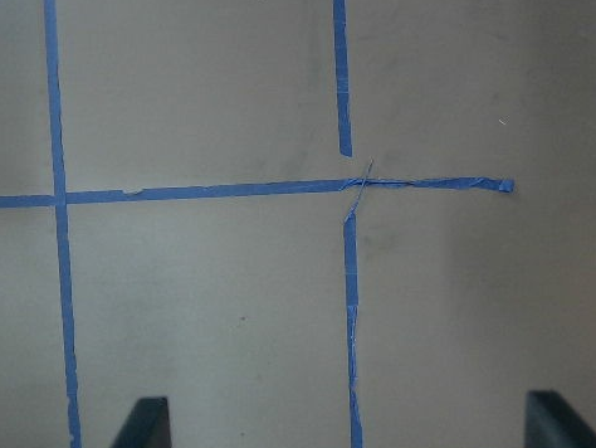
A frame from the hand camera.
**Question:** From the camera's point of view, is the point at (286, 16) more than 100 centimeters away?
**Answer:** no

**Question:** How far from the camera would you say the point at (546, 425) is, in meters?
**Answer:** 0.13 meters

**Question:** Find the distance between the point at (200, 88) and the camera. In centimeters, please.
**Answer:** 48 centimeters

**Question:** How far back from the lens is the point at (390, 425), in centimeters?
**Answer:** 51 centimeters

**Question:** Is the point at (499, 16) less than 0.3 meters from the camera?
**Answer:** no

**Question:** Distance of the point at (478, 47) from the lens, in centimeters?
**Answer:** 47 centimeters

